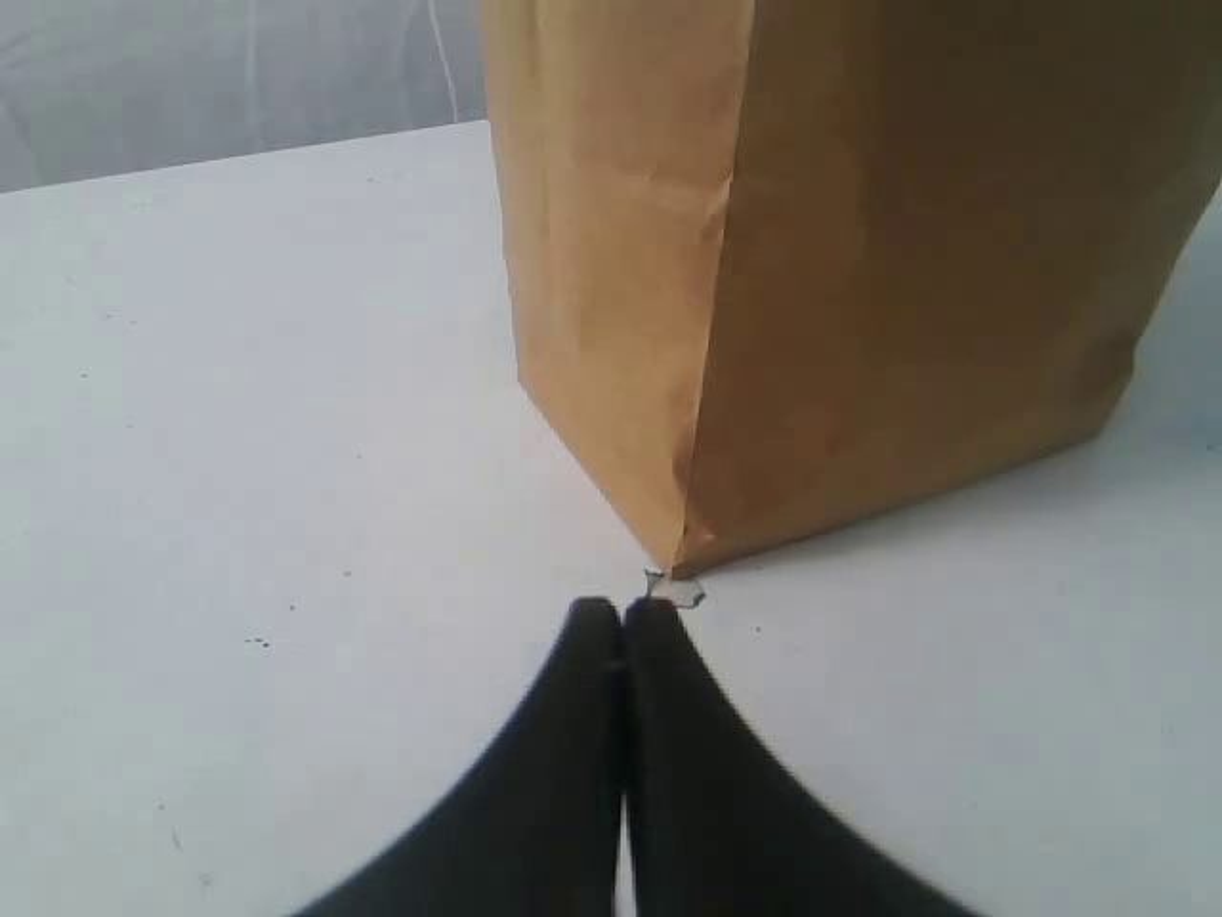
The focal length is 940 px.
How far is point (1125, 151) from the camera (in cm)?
27.2
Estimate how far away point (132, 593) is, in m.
0.328
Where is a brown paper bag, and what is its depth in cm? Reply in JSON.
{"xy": [842, 253], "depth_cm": 25.7}
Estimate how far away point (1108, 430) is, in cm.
37.2
